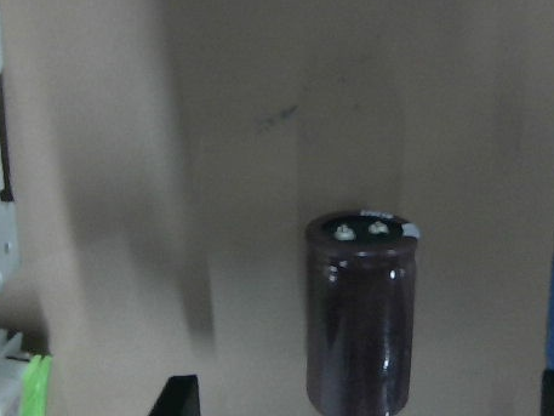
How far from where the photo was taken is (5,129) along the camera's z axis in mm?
157

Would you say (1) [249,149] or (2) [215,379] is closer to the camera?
(1) [249,149]

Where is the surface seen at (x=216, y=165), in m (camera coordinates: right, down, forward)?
(-0.017, -0.012, 0.159)

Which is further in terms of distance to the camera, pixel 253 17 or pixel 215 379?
pixel 215 379

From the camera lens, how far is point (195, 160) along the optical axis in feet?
0.52

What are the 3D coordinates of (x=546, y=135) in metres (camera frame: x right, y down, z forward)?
(0.076, -0.021, 0.153)

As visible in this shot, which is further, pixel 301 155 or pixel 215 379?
pixel 215 379

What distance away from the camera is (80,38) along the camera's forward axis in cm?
14.8

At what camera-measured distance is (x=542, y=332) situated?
6.84 inches

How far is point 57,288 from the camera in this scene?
0.17 metres

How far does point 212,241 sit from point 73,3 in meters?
0.07

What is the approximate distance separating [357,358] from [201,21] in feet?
0.32

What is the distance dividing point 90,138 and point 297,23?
0.211 feet

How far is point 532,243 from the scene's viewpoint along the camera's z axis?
164 millimetres

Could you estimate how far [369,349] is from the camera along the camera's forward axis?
14.5cm

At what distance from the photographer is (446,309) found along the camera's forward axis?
17.2cm

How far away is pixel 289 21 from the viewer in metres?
0.14

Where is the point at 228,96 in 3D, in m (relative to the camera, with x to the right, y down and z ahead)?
(-0.013, -0.030, 0.152)

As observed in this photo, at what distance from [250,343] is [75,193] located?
68 millimetres

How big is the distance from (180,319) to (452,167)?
0.305ft
